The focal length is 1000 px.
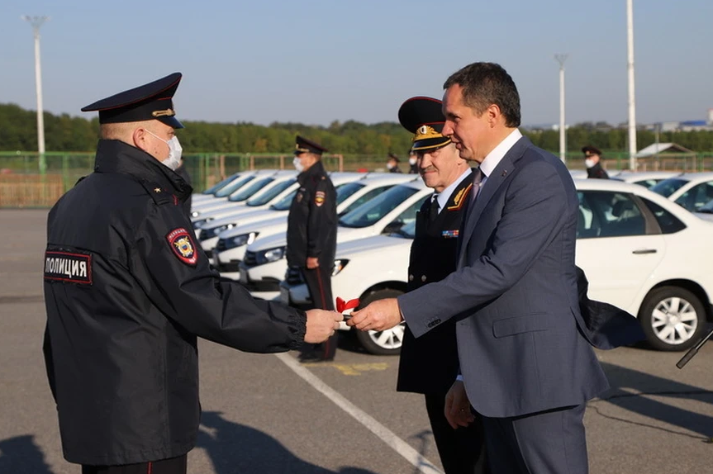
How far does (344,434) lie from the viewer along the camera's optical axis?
6.50m

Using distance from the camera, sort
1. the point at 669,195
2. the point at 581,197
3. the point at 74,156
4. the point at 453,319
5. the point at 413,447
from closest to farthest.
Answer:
the point at 453,319
the point at 413,447
the point at 581,197
the point at 669,195
the point at 74,156

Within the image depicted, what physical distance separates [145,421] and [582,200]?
23.3 ft

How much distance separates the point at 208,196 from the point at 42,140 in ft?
90.2

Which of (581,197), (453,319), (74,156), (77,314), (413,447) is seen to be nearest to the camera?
(77,314)

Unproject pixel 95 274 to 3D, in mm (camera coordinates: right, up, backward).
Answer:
(-814, -117, -3120)

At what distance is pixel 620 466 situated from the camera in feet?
19.1

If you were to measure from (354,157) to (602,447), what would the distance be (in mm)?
45521

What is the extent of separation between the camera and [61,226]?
129 inches

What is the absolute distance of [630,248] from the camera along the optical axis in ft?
30.9

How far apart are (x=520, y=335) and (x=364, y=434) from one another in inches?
132

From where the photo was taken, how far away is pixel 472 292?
11.0 feet

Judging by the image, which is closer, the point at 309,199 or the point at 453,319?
the point at 453,319

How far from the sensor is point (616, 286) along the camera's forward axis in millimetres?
9343

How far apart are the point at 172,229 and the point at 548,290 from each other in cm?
125

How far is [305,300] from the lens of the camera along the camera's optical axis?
31.0 feet

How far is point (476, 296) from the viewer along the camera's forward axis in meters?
3.34

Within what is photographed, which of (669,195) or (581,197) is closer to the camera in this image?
(581,197)

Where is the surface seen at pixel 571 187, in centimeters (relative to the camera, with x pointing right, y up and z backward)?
(74, 17, -346)

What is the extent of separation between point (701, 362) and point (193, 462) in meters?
5.16

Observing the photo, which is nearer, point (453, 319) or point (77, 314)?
point (77, 314)

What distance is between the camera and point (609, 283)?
9327mm

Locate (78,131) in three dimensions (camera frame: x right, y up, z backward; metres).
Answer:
(-20.31, 7.68, -72.99)
